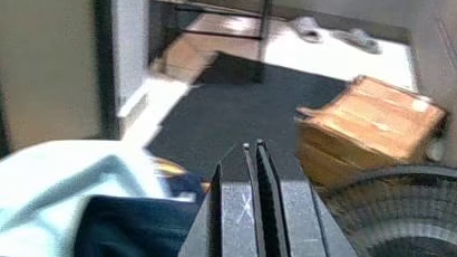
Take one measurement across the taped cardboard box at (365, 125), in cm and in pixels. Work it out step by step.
Real span ≈ 38.3 cm
Endpoints: (299, 144), (436, 105)
Span in pixels = sqrt((436 - 299)^2 + (144 - 105)^2) = 142 px
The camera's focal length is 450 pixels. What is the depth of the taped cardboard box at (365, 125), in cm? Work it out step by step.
Distance = focal length * real span / span in pixels = 450 * 38.3 / 142 = 121.4 cm
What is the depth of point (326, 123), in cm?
115.7
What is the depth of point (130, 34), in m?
1.248
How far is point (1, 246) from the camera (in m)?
0.326
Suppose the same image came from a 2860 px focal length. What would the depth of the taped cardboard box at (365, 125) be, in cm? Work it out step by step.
Distance = focal length * real span / span in pixels = 2860 * 38.3 / 142 = 771.4 cm
